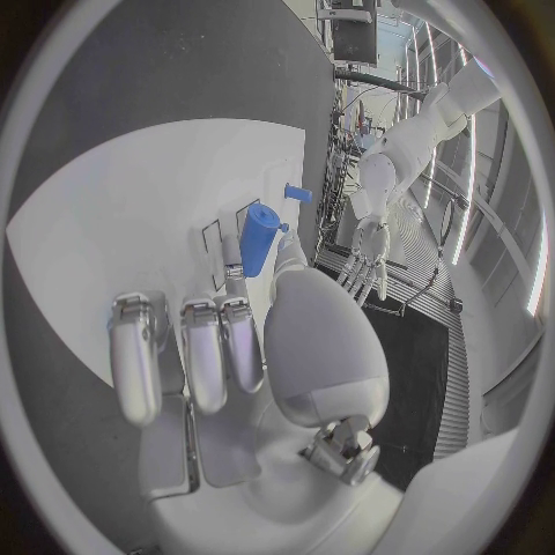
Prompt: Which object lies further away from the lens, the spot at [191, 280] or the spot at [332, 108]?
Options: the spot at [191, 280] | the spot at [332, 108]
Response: the spot at [332, 108]

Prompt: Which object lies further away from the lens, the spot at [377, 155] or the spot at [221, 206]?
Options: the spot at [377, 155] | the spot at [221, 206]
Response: the spot at [377, 155]

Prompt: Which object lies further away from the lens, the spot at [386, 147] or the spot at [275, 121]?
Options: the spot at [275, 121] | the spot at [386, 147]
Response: the spot at [386, 147]

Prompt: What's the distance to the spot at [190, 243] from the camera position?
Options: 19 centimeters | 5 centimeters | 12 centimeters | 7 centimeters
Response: 12 centimeters

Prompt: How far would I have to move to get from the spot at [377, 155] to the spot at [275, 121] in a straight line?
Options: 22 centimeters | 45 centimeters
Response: 22 centimeters

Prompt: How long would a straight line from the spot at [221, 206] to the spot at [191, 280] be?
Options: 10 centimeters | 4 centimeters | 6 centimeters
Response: 6 centimeters

